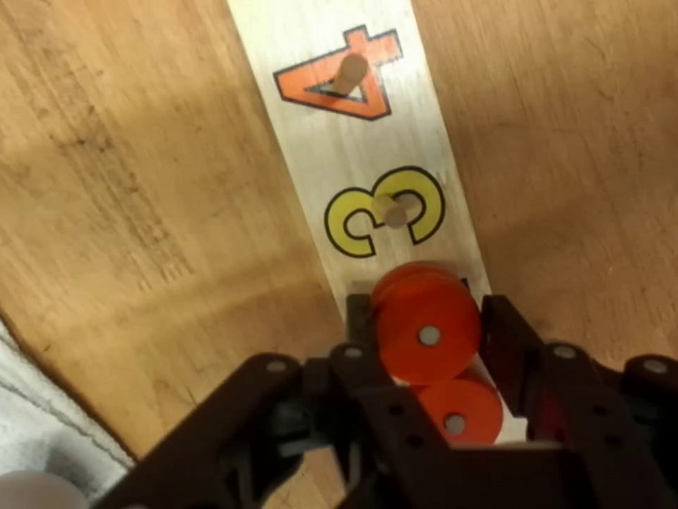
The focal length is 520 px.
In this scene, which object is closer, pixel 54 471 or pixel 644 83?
pixel 644 83

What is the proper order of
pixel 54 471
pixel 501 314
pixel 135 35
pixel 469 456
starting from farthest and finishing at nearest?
pixel 54 471
pixel 135 35
pixel 501 314
pixel 469 456

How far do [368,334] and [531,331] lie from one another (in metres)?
0.044

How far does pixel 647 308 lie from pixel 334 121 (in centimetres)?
13.9

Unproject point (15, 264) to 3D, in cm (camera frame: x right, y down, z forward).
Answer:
(-11.9, 0.4, 18.9)

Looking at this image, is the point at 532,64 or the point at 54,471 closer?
the point at 532,64

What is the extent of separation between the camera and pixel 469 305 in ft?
0.547

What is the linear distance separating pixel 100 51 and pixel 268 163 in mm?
66

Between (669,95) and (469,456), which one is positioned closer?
(469,456)

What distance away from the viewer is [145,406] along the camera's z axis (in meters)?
0.205

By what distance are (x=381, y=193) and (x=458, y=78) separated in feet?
0.154

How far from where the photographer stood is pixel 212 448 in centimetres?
9.2

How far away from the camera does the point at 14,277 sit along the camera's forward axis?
191 millimetres

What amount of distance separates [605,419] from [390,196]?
0.108 m

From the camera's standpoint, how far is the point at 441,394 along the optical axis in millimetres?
179

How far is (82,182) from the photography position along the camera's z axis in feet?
0.600

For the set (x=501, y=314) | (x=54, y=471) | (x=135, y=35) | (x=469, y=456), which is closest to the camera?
(x=469, y=456)

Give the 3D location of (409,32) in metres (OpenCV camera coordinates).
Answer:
(0.024, -0.074, 0.173)

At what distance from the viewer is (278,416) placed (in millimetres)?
111

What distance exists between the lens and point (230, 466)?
9.2 cm

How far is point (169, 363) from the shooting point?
7.90 inches

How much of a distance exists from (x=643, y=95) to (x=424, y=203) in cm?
8.3

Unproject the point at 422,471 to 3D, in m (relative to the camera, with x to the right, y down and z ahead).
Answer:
(0.013, 0.033, 0.079)
